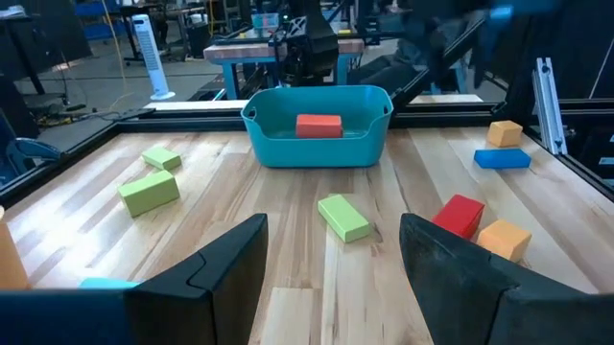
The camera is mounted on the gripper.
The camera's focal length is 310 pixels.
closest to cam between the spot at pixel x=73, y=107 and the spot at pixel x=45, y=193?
The closer one is the spot at pixel x=45, y=193.
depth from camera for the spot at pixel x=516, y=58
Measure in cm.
It's roughly 48.2 centimetres from the lens.
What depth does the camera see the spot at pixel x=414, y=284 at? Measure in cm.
9.5 centimetres.
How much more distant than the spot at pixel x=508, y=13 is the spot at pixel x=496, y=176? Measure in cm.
About 7.2 centimetres.
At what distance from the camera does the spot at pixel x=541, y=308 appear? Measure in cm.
Approximately 5.1 centimetres.
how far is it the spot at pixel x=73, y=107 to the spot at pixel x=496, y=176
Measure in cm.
Approximately 408.3 centimetres.
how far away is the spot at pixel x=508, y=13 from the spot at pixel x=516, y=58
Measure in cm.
The distance is about 19.3 centimetres.
